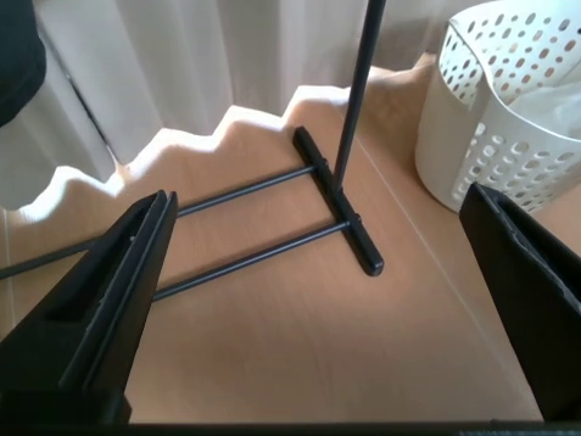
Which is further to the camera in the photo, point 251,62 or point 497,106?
point 251,62

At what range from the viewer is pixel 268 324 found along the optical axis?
768mm

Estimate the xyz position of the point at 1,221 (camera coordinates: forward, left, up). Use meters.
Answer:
(0.859, 0.633, -0.007)

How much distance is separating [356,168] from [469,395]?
533mm

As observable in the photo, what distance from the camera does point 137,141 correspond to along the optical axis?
895 millimetres

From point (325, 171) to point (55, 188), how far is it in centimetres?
62.0

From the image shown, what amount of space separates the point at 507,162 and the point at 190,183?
65.6 centimetres

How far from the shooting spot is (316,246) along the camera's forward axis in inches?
33.68

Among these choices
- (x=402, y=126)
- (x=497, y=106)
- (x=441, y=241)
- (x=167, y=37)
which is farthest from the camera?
(x=402, y=126)

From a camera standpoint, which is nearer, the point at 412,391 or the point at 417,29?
the point at 412,391

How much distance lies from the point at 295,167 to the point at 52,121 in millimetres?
511

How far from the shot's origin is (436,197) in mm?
922

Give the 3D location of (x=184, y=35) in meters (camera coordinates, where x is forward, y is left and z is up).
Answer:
(0.721, 0.194, 0.333)

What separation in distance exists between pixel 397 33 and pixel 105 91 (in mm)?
704

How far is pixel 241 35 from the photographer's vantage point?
2.725ft

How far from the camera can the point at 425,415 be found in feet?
2.26

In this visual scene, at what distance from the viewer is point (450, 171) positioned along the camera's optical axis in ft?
2.65

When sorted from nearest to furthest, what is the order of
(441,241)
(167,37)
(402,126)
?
(167,37)
(441,241)
(402,126)

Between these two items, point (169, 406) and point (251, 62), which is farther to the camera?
point (251, 62)

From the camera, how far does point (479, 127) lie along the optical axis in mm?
667

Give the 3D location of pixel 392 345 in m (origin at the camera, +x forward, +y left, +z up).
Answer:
(0.754, -0.193, -0.241)

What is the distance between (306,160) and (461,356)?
1.753 ft

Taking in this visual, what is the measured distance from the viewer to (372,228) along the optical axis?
34.78 inches
